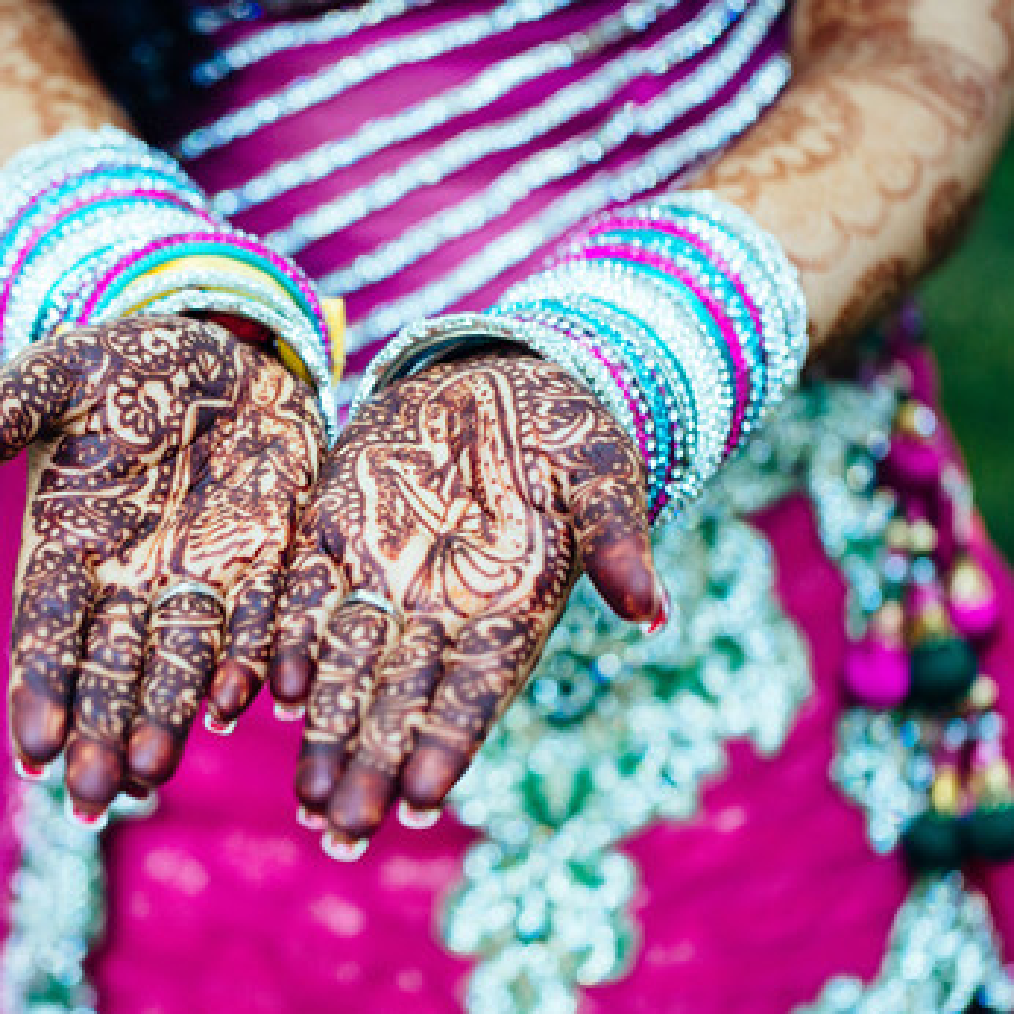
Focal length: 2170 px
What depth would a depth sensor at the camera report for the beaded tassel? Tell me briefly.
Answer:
The camera is 906 mm from the beaded tassel.
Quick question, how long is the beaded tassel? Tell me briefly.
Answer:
200 mm or so.
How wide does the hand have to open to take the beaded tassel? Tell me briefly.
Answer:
Something like 63 mm.
